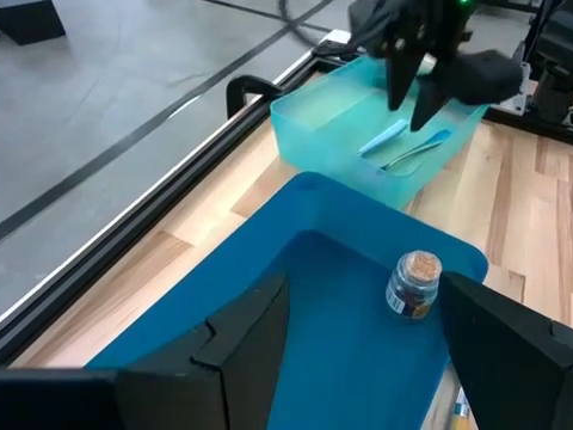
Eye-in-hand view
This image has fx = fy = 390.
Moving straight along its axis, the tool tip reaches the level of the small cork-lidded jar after 6.9 in.
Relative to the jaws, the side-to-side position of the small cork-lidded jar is 2.1 in to the right.
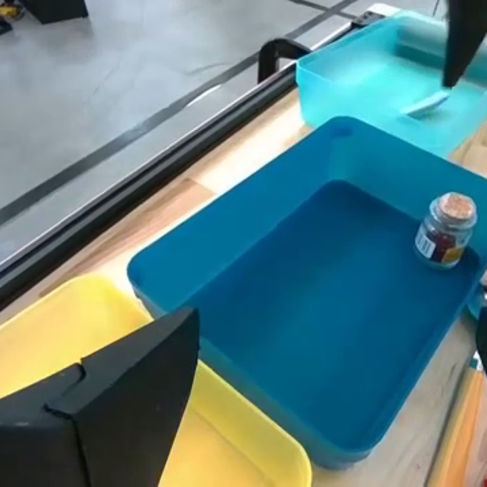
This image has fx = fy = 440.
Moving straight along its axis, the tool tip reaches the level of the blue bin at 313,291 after 8.9 in.
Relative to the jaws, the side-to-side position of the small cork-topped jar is 4.1 in to the right.
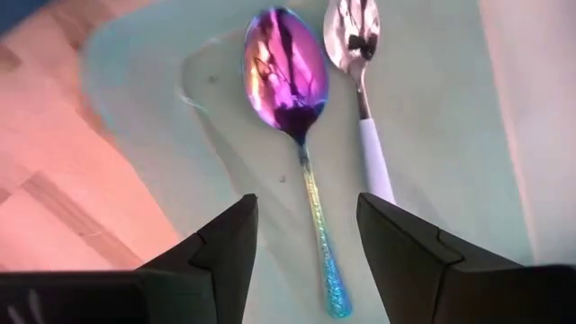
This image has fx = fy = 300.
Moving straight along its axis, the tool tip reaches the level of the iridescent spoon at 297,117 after 2.3 in.
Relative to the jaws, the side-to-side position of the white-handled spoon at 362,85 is 1.2 in to the right.
